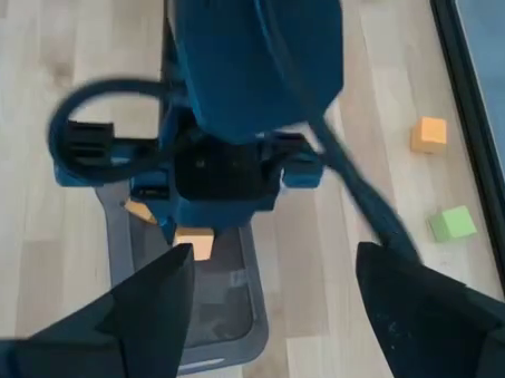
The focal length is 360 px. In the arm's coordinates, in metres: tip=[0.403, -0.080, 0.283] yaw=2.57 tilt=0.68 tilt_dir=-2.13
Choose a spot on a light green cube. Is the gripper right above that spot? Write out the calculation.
Light green cube: pixel (450, 223)
Spot straight below the gripper: (256, 303)
Offset right in the picture ≈ 0.206 m
Offset up in the picture ≈ 0.081 m
Picture right, in the arm's axes = (cos(yaw), sin(yaw)) = (cos(2.57), sin(2.57)) = (-0.841, 0.541)
Picture up, in the arm's axes = (-sin(yaw), cos(yaw)) = (-0.541, -0.841)
Move = offset right · picture right + offset up · picture up = 0.206 · (-0.841, 0.541) + 0.081 · (-0.541, -0.841) = (-0.217, 0.043) m
New position = tip + move = (0.403, -0.080) + (-0.217, 0.043) = (0.186, -0.037) m
Length of the move = √((-0.217)² + 0.043²) = 0.221 m
Lined up (within 0.02 m)? 0.221 ≥ 0.02, so no
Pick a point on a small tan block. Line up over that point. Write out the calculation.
Small tan block: pixel (428, 138)
Spot straight below the gripper: (256, 303)
Offset right in the picture ≈ 0.195 m
Offset up in the picture ≈ 0.180 m
Picture right, in the arm's axes = (cos(yaw), sin(yaw)) = (cos(2.57), sin(2.57)) = (-0.841, 0.541)
Picture up, in the arm's axes = (-sin(yaw), cos(yaw)) = (-0.541, -0.841)
Move = offset right · picture right + offset up · picture up = 0.195 · (-0.841, 0.541) + 0.180 · (-0.541, -0.841) = (-0.261, -0.046) m
New position = tip + move = (0.403, -0.080) + (-0.261, -0.046) = (0.142, -0.126) m
Length of the move = √((-0.261)² + (-0.046)²) = 0.265 m
Lined up to begin with (within 0.02 m)? 0.265 ≥ 0.02, so no
